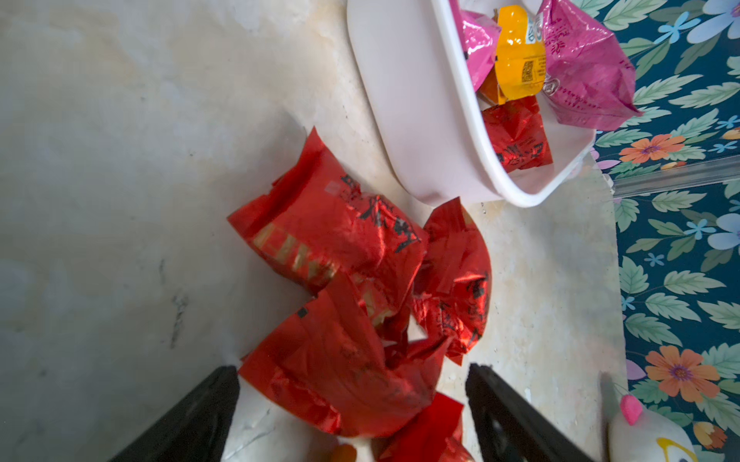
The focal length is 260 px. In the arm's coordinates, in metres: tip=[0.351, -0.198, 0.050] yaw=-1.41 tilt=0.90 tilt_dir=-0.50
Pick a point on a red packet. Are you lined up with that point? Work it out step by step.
Red packet: at (320, 368)
Spot straight below the gripper: (359, 377)
Error right in the image ≈ -0.013 m
Error up in the image ≈ 0.003 m
Image right, in the arm's axes = (cos(yaw), sin(yaw)) = (cos(-1.41), sin(-1.41)) = (0.160, -0.987)
Image up, in the arm's axes = (-sin(yaw), cos(yaw)) = (0.987, 0.160)
Move = error right × image right + error up × image up = -0.013 × (0.160, -0.987) + 0.003 × (0.987, 0.160) = (0.001, 0.013) m
Target = tip + move = (0.351, -0.198) + (0.001, 0.013) = (0.352, -0.185) m
Distance to move = √(0.001² + 0.013²) = 0.013 m
Lined up (within 0.02 m)? 0.013 < 0.02, so yes
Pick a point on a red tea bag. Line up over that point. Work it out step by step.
Red tea bag: at (512, 121)
Spot straight below the gripper: (359, 377)
Error right in the image ≈ 0.129 m
Error up in the image ≈ 0.142 m
Image right, in the arm's axes = (cos(yaw), sin(yaw)) = (cos(-1.41), sin(-1.41)) = (0.160, -0.987)
Image up, in the arm's axes = (-sin(yaw), cos(yaw)) = (0.987, 0.160)
Move = error right × image right + error up × image up = 0.129 × (0.160, -0.987) + 0.142 × (0.987, 0.160) = (0.161, -0.105) m
Target = tip + move = (0.351, -0.198) + (0.161, -0.105) = (0.512, -0.303) m
Distance to move = √(0.161² + (-0.105)²) = 0.192 m
Lined up before moving (within 0.02 m)? 0.192 ≥ 0.02, so no
